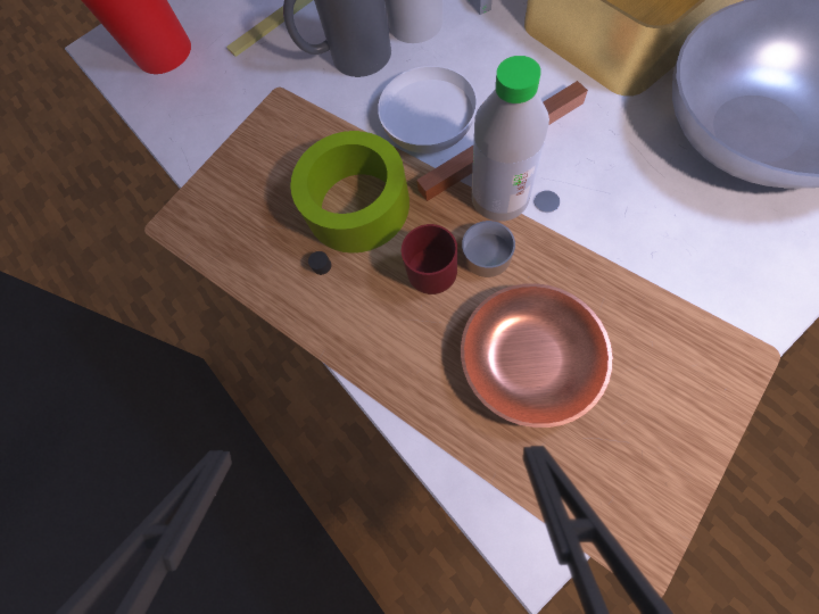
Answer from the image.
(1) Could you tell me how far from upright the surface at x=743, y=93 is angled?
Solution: 83 degrees
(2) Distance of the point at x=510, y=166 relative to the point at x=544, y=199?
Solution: 9.8 cm
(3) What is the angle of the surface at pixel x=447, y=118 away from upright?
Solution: 90 degrees
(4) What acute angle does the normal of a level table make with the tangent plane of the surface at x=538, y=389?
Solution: 89 degrees
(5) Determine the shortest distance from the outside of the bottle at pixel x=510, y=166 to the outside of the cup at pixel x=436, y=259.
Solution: 5.2 cm
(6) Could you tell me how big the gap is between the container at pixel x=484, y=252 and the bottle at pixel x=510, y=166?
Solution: 1.4 cm
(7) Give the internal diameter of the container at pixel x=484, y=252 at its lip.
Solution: 4.4 cm
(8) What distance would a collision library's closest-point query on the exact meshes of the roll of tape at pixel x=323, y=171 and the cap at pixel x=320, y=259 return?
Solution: 1.1 cm
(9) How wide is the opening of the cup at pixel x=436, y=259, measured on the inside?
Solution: 4.5 cm
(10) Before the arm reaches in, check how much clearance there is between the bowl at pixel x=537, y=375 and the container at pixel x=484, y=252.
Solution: 2.2 cm
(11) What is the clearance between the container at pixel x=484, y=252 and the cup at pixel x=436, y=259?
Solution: 0.7 cm
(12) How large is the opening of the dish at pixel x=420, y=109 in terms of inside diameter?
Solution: 10.1 cm
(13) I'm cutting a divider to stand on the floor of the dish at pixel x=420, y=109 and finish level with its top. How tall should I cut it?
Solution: 1.5 cm
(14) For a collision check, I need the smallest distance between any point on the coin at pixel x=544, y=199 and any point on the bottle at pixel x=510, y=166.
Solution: 0.5 cm
